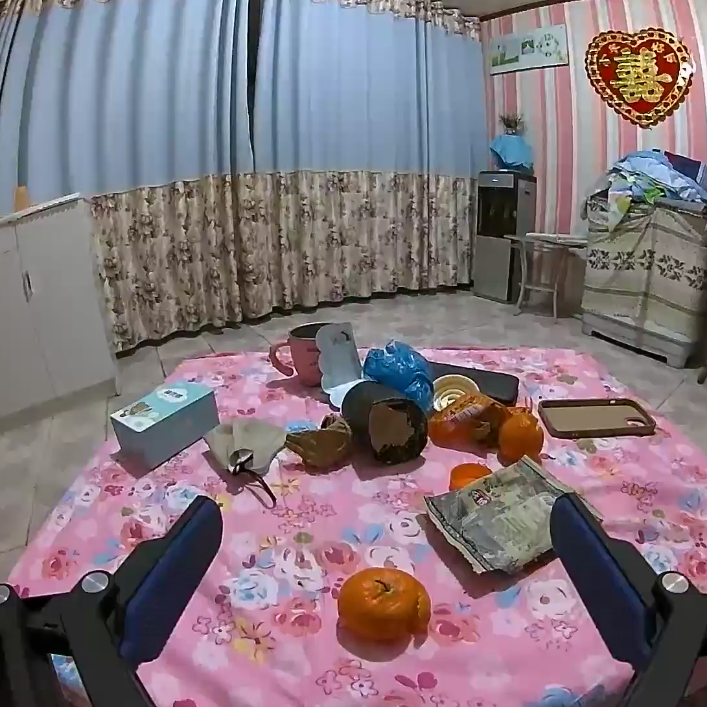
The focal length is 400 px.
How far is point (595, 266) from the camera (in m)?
2.110
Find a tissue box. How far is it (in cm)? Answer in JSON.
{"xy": [169, 417], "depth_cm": 37.4}
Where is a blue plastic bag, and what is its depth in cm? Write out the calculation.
Location: (396, 365)
Opposite edges: (369, 350), (433, 388)
Size in pixels = sqrt((433 - 369)**2 + (388 - 350)**2) = 74 px
Real size ~ 8.3 cm
Distance from the camera = focal length * real size / size in pixels = 400 * 8.3 / 74 = 44.9 cm
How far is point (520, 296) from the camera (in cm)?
279.0
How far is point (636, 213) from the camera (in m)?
1.754
